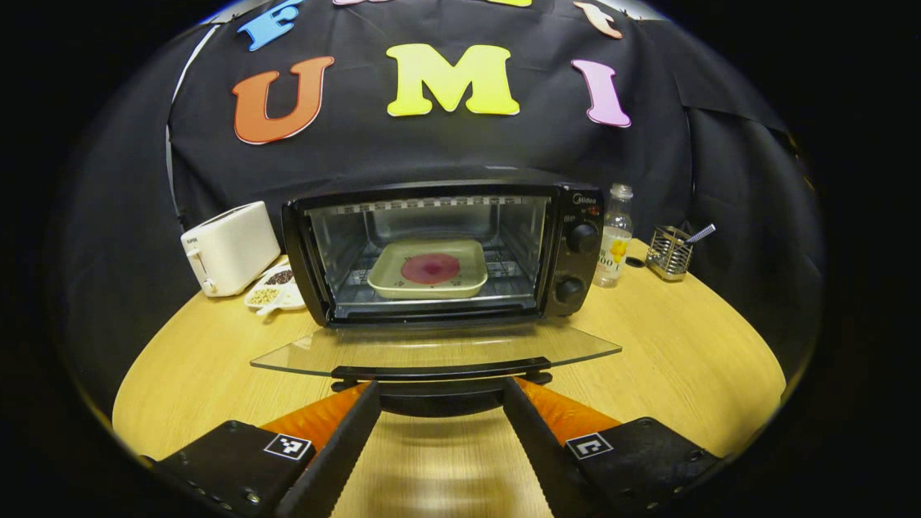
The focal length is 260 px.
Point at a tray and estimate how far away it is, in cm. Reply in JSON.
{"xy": [457, 284], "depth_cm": 29.8}
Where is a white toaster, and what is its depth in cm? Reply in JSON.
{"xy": [231, 246], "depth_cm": 36.3}
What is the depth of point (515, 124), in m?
0.524
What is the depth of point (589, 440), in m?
0.063
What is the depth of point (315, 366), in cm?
26.1
